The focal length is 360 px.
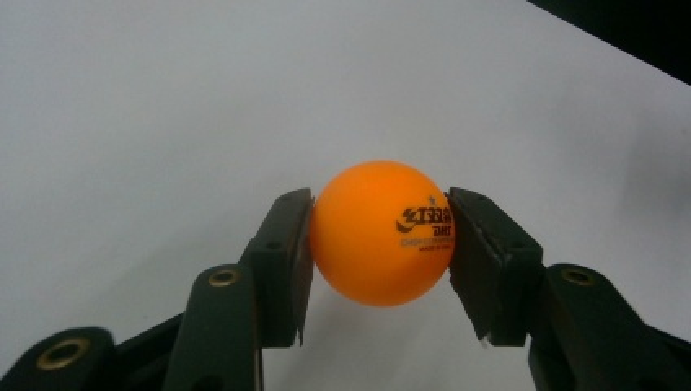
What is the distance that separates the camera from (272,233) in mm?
76

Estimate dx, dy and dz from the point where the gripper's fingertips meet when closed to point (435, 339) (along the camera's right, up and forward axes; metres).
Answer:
(0.028, -0.052, 0.033)

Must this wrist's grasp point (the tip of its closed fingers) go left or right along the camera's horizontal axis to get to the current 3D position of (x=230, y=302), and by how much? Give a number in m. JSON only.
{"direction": "left", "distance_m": 0.029}

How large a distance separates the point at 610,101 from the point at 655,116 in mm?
40

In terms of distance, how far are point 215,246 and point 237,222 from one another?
1.4 cm

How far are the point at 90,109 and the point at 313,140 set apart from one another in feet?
0.37

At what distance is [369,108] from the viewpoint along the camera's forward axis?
21.9 cm

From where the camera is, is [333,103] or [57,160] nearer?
[57,160]

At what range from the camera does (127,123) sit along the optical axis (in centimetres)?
17.5

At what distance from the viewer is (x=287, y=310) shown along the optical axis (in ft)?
0.23

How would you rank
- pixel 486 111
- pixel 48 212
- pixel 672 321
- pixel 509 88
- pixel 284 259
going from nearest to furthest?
pixel 284 259, pixel 48 212, pixel 672 321, pixel 486 111, pixel 509 88

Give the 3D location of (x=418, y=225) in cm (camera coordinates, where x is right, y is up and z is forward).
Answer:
(1.4, -0.6, 7.1)

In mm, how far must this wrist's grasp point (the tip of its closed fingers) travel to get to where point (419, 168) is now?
94

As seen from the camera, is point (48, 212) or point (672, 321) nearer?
point (48, 212)

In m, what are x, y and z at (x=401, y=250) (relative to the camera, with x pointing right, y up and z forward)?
(0.011, -0.011, 0.070)

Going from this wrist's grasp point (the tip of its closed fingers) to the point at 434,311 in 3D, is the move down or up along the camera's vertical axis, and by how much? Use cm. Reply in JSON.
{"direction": "down", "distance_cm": 4.3}

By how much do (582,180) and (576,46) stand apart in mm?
179

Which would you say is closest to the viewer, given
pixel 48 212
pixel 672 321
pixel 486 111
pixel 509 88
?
pixel 48 212

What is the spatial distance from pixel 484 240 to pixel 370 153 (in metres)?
0.13

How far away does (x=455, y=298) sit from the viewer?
158mm

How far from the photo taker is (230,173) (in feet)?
0.56

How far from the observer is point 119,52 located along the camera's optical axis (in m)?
0.20

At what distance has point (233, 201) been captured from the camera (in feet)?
0.54

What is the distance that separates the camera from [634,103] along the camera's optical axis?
29.2 centimetres

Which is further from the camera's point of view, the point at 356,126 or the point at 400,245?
the point at 356,126

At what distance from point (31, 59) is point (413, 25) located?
252 mm

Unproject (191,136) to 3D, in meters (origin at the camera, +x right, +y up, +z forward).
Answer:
(-0.078, 0.030, 0.179)
